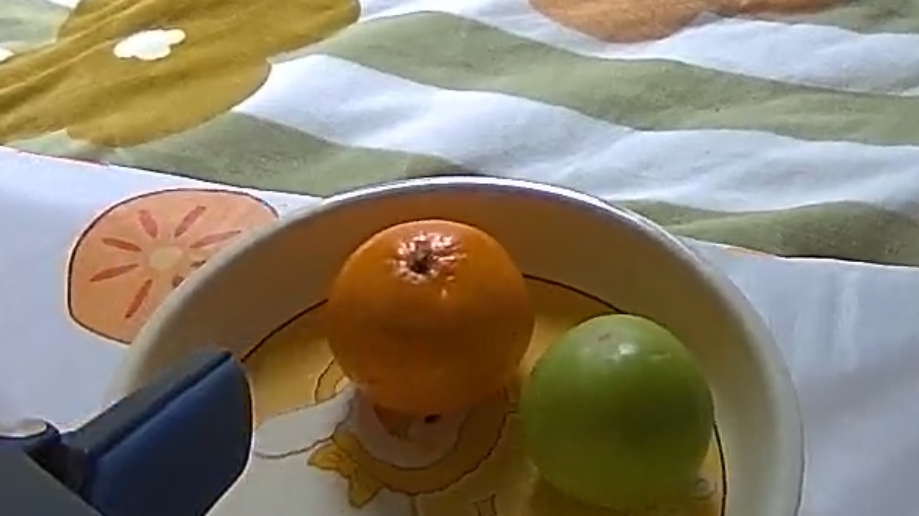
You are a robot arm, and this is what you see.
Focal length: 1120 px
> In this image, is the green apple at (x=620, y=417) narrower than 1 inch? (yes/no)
No.
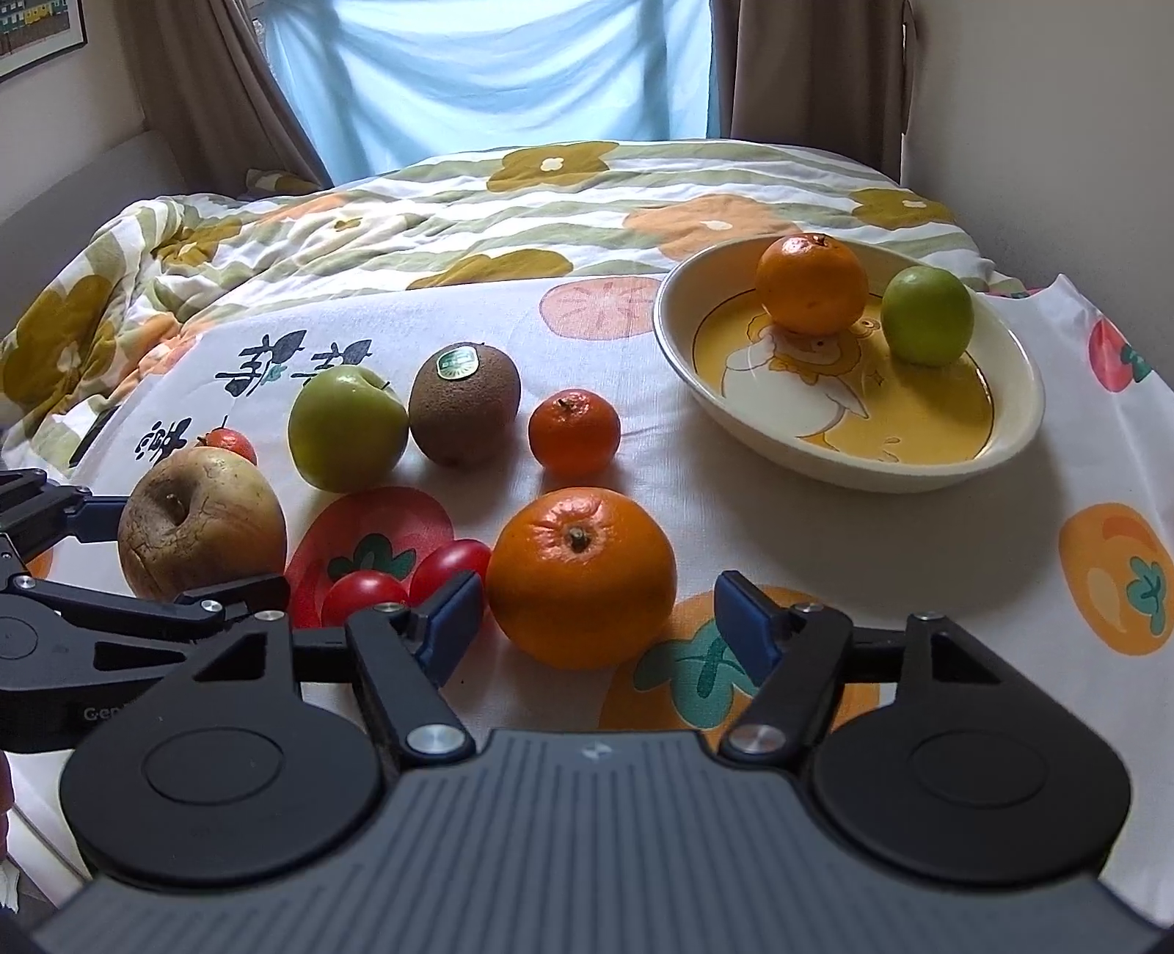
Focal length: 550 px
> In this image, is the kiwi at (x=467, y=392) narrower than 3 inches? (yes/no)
Yes.
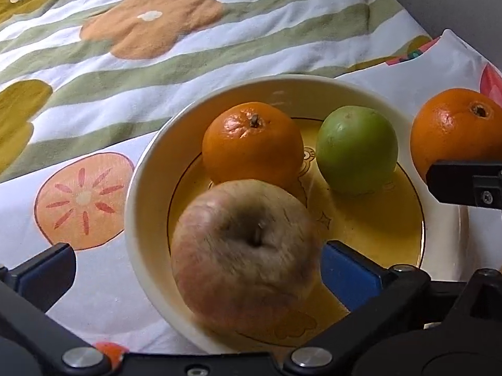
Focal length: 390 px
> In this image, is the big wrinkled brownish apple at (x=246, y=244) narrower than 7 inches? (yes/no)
Yes.
